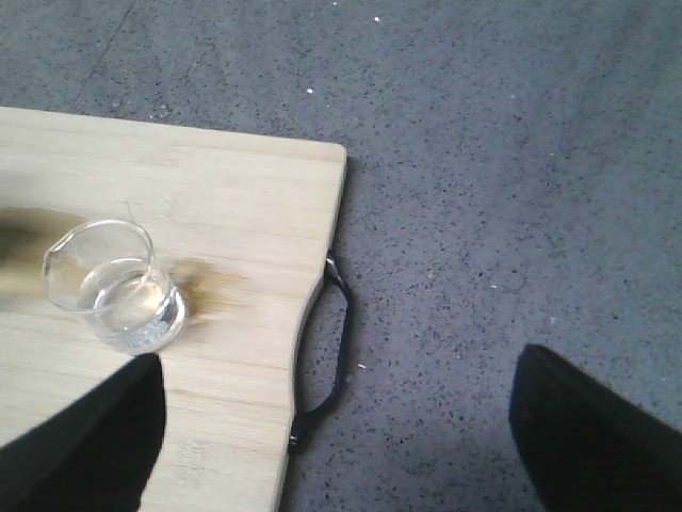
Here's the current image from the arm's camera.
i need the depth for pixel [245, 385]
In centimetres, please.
26.5
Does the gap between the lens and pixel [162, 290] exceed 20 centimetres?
Yes.
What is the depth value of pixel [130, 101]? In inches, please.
15.8
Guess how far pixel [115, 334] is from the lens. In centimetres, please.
25.4
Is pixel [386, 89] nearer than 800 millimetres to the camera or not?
Yes.
